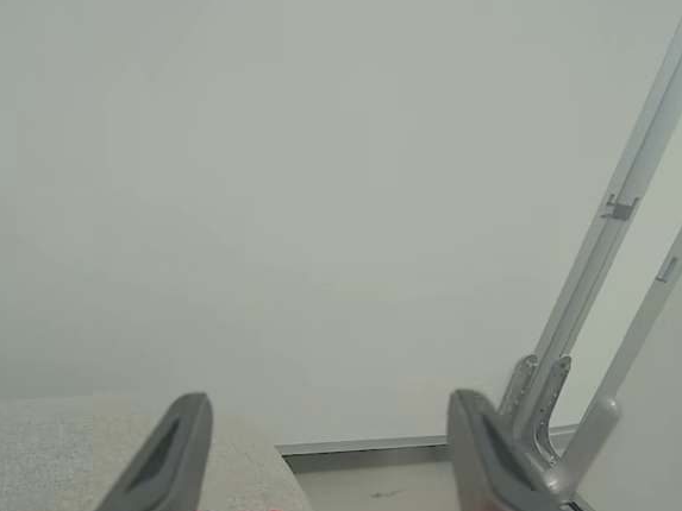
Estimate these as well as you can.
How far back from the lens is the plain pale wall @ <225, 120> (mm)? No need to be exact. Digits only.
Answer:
617
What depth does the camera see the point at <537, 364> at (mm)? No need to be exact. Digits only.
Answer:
878
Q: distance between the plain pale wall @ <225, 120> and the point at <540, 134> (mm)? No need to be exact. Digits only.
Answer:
381
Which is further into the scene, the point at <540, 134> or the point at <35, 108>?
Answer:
point at <540, 134>
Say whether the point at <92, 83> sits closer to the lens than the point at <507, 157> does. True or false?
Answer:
true
